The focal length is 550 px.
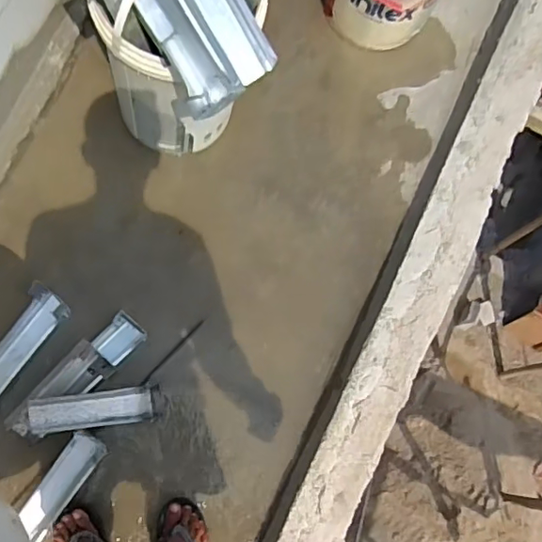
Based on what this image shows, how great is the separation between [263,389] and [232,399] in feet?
0.247

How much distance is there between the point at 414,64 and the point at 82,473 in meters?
1.281

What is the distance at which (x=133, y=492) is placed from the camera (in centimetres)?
111.6

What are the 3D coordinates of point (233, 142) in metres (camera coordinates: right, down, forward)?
(-0.104, -0.310, 1.453)

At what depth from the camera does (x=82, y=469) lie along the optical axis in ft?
3.585

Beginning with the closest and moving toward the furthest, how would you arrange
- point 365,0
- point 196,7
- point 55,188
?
point 196,7 → point 55,188 → point 365,0

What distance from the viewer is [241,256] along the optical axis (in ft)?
4.415

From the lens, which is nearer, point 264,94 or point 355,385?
point 355,385

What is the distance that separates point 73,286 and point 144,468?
0.440 metres

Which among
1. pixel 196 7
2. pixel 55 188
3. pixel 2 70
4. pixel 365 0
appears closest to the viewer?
pixel 196 7

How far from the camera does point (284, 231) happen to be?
4.458 feet

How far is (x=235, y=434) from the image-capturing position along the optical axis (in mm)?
1206

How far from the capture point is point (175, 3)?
91.3 cm

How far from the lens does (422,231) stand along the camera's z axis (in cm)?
133.4

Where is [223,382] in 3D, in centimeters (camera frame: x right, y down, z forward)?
(-11.3, 26.3, 122.7)

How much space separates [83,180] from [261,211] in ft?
1.400

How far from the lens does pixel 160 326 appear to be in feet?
4.039

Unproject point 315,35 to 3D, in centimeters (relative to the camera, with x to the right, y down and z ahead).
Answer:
(10.1, -57.8, 151.8)

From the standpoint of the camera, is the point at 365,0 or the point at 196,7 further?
the point at 365,0

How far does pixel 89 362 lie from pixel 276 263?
500mm

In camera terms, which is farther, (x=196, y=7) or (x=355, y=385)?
(x=355, y=385)

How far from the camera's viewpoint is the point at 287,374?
1.290 metres

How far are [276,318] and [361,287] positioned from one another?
21.5cm
